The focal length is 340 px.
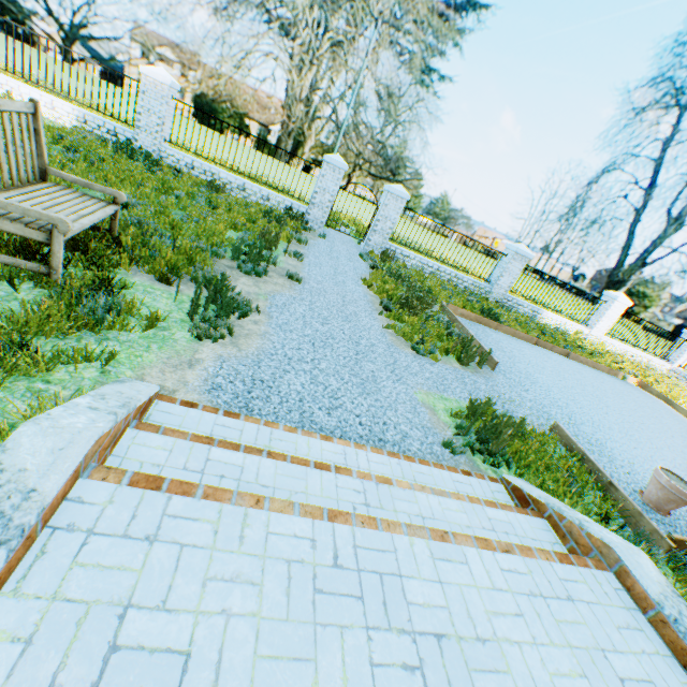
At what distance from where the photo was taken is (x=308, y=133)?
58219mm

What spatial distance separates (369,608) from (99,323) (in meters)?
3.21

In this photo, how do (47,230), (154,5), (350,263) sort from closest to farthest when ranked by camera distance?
1. (47,230)
2. (350,263)
3. (154,5)

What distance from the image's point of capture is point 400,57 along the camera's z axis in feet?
174

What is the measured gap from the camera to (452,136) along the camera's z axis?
5894 cm

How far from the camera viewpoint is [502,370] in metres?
6.91

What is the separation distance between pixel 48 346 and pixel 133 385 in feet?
3.65

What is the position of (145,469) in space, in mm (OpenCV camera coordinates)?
(-1048, 668, 1818)

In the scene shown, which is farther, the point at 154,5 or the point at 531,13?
the point at 531,13

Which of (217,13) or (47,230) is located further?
(217,13)

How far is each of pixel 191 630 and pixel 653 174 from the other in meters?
74.9

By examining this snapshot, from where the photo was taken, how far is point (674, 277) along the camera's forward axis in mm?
54750

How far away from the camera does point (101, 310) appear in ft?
10.3

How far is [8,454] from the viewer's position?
128 cm

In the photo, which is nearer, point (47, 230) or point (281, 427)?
point (281, 427)

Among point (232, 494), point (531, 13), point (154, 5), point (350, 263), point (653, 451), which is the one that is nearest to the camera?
point (232, 494)

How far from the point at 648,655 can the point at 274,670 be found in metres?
2.10

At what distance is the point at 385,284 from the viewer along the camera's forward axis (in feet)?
28.4

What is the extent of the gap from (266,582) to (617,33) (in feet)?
239

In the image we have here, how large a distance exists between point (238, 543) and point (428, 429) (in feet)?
9.61

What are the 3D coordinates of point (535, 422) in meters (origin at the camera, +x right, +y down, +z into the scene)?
(3.01, 1.24, 5.39)

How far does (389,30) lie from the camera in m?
50.9

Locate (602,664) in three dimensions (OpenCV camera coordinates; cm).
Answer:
(129, 160, 171)
